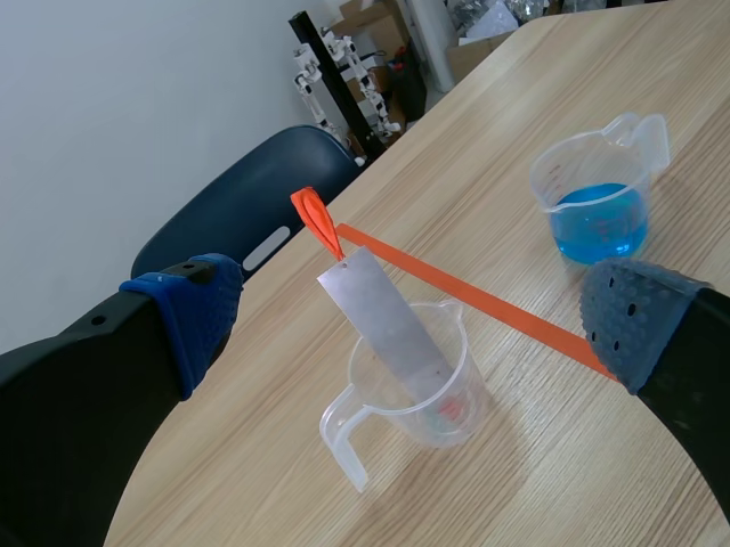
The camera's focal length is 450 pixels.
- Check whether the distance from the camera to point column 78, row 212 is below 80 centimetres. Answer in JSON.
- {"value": false}
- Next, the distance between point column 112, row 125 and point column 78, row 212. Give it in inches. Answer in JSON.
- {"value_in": 10.0}
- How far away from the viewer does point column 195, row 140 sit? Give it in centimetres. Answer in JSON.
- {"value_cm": 133.2}
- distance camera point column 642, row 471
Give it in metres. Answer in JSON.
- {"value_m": 0.281}
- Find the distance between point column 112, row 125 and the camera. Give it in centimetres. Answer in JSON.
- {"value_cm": 111.1}
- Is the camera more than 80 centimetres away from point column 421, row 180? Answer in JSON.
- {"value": false}
